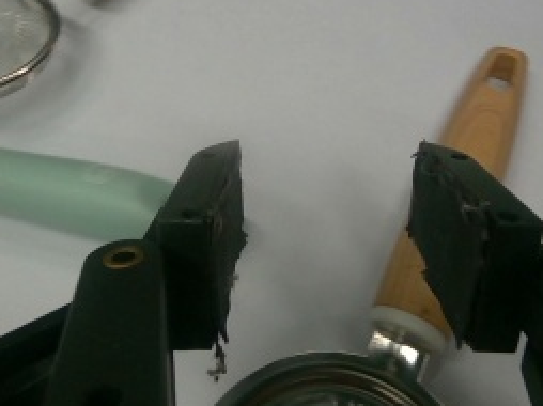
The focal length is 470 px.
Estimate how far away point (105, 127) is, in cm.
19.3
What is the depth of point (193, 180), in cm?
8.5
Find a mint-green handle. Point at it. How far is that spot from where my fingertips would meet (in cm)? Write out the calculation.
Where the fingertips would meet: at (318, 186), depth ≈ 11.2 cm
Mint-green handle: at (95, 199), depth ≈ 15.3 cm
Ahead = object depth − fingertip depth = 15.3 − 11.2 = 4.1 cm
Right of the fingertips ≈ -7.0 cm
Down from the fingertips ≈ 0.7 cm
Distance = √(ahead² + right² + down²) = √(4.1² + (-7.0)² + 0.7²) = 8.1 cm
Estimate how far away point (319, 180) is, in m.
0.170
